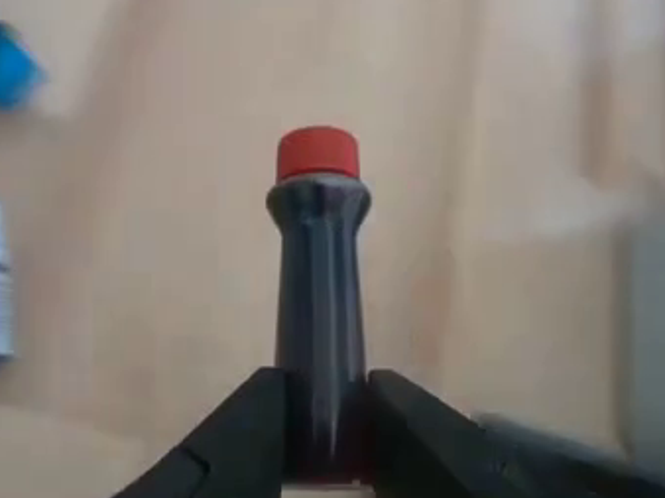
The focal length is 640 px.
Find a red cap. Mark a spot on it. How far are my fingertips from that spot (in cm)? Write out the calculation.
Where the fingertips would meet: pixel (338, 391), depth ≈ 10.9 cm
Red cap: pixel (317, 150), depth ≈ 11.6 cm
Forward = object depth - fingertip depth = 11.6 - 10.9 = 0.7 cm
Right of the fingertips ≈ -0.3 cm
Down from the fingertips ≈ -4.2 cm
Total distance = √(forward² + right² + down²) = √(0.7² + (-0.3)² + (-4.2)²) = 4.3 cm
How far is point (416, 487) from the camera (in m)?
0.079
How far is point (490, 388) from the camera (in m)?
0.232
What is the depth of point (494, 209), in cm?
25.4
